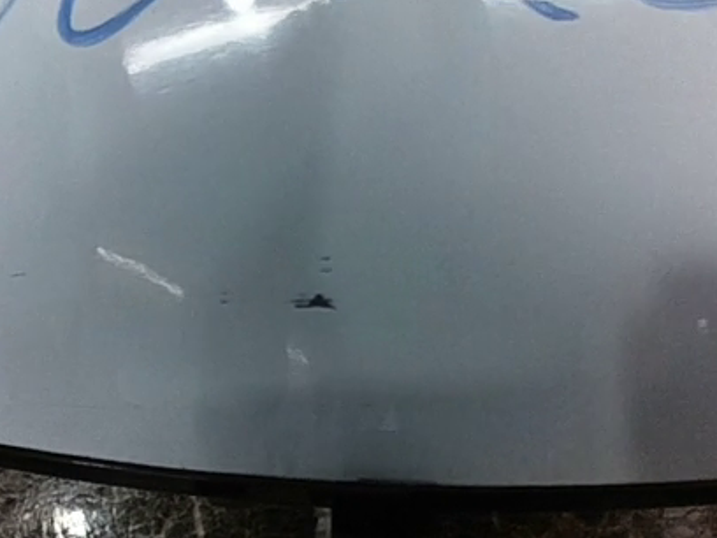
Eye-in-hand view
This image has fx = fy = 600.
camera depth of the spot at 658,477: 9.1 cm
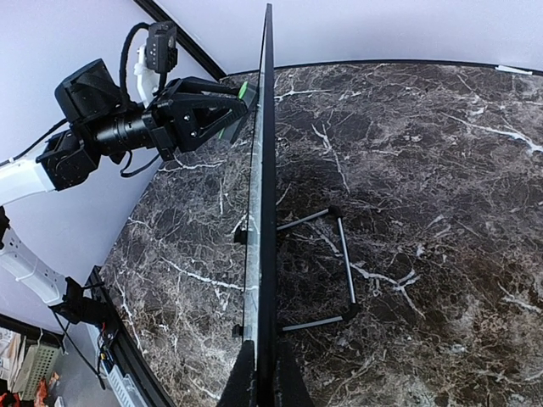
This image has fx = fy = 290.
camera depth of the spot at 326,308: 33.2 cm
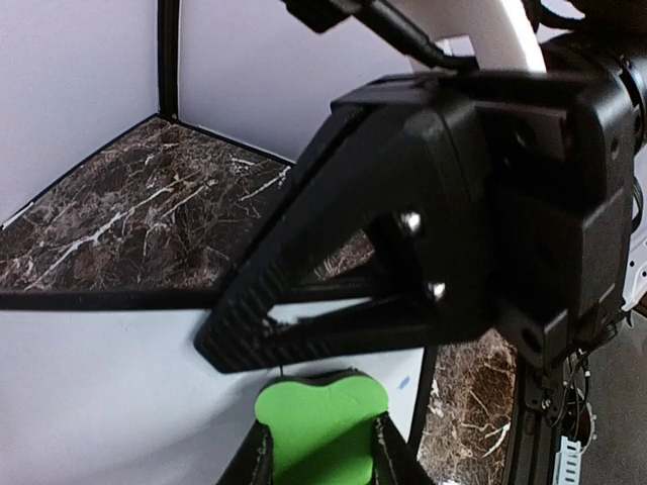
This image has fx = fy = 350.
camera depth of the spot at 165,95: 61.0 cm
